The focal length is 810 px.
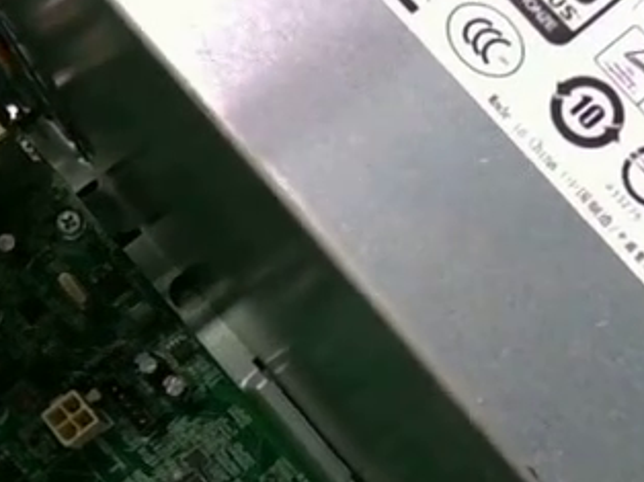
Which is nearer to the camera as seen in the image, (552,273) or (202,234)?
(552,273)

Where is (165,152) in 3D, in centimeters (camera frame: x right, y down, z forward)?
(-2.0, -1.1, 10.7)

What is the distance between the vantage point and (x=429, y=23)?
75 mm

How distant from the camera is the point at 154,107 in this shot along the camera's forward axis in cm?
9.0

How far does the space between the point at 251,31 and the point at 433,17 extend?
16 millimetres

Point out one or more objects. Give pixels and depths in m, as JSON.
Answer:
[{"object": "grey metal box", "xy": [536, 204], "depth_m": 0.070}]

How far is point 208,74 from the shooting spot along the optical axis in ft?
0.240

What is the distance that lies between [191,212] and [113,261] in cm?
9.3

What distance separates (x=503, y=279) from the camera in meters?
0.068

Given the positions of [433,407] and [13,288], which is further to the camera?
[13,288]

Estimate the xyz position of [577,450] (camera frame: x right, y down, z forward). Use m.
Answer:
(0.021, 0.017, 0.065)

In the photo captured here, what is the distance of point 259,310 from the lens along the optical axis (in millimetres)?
148

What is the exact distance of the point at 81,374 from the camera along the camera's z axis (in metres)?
0.203

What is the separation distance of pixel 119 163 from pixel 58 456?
79 millimetres

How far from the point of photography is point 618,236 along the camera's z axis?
70 millimetres

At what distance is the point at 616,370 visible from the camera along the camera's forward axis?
66 millimetres

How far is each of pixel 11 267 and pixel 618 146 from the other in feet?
0.573

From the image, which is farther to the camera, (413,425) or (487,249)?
(413,425)
